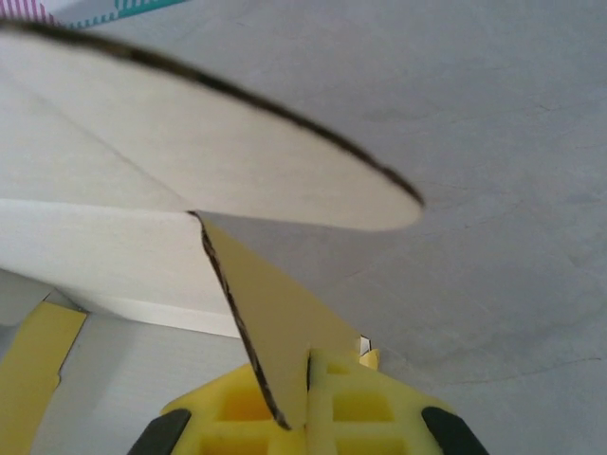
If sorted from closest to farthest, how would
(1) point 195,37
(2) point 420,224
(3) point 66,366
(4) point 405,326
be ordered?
(4) point 405,326 → (2) point 420,224 → (3) point 66,366 → (1) point 195,37

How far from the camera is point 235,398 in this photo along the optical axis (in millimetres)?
71

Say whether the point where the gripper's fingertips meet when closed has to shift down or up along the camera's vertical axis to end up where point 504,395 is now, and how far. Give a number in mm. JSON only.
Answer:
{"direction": "down", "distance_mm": 39}

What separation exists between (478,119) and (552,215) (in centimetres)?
7.2

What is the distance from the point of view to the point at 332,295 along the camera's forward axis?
0.673ft

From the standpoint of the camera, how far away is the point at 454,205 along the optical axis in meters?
0.206

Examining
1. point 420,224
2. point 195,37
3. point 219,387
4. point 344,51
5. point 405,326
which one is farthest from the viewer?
point 195,37

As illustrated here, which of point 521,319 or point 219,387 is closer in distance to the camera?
point 219,387

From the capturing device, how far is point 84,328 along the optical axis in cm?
24.6

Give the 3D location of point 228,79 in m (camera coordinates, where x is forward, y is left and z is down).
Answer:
(0.307, 0.059, -0.124)

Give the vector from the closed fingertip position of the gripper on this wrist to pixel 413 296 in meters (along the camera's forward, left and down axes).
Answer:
(0.100, -0.058, 0.000)

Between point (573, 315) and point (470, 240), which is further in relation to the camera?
point (470, 240)

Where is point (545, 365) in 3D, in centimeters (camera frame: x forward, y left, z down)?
(16.3, -10.9, 6.0)

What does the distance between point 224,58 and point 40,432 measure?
0.302 m

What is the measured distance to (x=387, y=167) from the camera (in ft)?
0.751

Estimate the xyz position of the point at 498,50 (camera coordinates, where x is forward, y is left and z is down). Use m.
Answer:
(0.241, -0.130, -0.116)

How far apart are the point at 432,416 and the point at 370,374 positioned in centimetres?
1.6

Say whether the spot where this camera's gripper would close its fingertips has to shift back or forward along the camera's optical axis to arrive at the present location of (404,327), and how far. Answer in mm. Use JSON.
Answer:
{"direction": "forward", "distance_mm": 94}

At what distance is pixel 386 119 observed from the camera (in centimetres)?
24.4

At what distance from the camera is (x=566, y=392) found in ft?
0.515

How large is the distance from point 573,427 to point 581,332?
40 mm

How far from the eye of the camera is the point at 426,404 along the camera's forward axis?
65 mm

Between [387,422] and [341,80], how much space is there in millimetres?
252

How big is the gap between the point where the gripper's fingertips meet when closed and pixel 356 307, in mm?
110

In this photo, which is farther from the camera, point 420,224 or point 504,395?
point 420,224

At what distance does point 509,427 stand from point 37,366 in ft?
0.859

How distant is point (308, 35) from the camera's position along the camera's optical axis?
0.990ft
